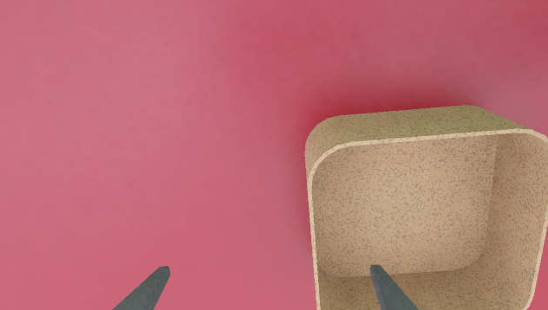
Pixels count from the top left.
How much distance separates the camera from the bin at (x=427, y=215)? Tell me briefly.
The depth is 28.2 cm.
Compared with point (x=192, y=84), is point (x=302, y=308) farther from the camera? (Y/N)
Y
Range to point (x=338, y=26)? Tell me briefly.
Close to 24.3 cm.
